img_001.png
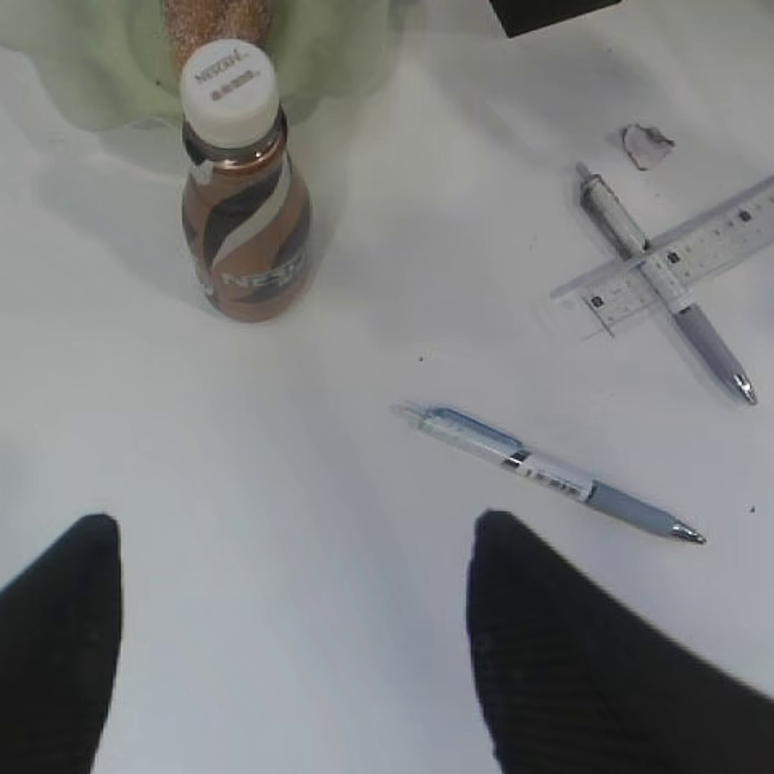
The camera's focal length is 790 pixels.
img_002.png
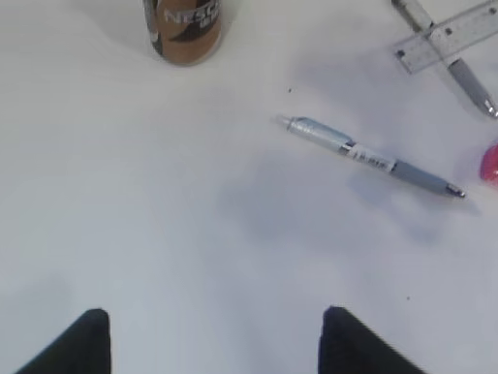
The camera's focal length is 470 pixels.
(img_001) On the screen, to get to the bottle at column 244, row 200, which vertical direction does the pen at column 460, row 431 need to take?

up

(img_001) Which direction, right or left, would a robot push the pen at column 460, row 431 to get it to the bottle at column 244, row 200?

left

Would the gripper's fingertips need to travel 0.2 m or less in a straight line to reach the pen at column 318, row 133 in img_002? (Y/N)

N

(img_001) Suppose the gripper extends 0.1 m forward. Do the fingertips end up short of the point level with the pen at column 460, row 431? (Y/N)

Y

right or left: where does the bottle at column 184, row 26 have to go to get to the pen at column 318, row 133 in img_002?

right

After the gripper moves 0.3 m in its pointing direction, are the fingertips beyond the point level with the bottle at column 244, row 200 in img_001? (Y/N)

Y

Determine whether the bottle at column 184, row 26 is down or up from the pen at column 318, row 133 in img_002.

up

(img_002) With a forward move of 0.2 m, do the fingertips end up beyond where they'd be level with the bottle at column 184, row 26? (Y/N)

N

